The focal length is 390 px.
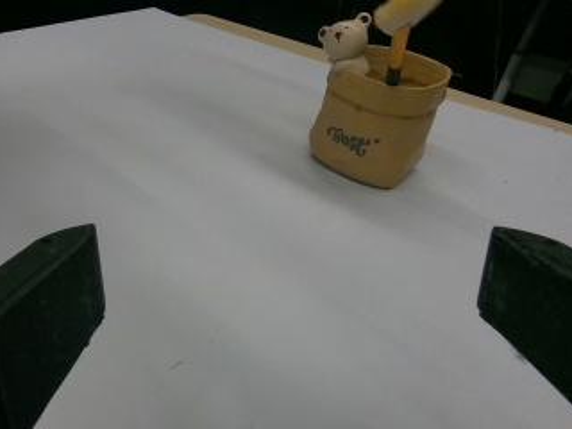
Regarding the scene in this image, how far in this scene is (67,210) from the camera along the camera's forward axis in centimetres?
23.8

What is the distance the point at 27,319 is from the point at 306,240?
187 mm

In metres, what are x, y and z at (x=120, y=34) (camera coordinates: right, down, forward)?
(-0.226, -0.246, 0.513)

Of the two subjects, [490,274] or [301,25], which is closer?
[490,274]

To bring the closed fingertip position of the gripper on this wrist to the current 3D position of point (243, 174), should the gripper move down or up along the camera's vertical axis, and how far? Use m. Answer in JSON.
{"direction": "up", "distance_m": 0.036}

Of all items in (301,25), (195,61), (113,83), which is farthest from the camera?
(301,25)

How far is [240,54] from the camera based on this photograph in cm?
48.4

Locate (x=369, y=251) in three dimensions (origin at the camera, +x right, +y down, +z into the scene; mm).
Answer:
(49, 22, 236)

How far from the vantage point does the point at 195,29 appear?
55.5 centimetres

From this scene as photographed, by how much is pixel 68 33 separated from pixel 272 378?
0.54m

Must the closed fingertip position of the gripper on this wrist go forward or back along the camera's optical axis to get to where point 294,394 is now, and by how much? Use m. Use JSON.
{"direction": "forward", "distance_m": 0.052}

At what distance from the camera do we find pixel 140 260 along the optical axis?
213mm

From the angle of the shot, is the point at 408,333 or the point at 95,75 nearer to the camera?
the point at 408,333

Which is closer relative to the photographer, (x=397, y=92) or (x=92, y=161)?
(x=397, y=92)

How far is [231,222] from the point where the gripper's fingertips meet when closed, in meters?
0.14

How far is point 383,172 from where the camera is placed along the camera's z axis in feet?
0.90

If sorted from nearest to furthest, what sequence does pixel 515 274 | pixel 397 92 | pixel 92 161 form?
pixel 515 274, pixel 397 92, pixel 92 161

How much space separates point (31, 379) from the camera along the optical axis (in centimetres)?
6.0

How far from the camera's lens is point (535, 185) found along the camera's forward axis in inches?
12.11

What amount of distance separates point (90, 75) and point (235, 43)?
0.654 ft

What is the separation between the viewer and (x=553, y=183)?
0.31 m

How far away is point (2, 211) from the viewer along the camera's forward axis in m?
0.23

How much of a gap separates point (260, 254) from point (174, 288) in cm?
5.2

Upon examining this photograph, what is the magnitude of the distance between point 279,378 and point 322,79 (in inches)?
13.83

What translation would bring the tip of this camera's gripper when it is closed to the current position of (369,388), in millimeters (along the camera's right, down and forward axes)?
(35, 69, 58)

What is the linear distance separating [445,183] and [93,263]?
0.895 feet

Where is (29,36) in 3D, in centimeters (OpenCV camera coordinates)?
(-33.7, -23.4, 48.3)
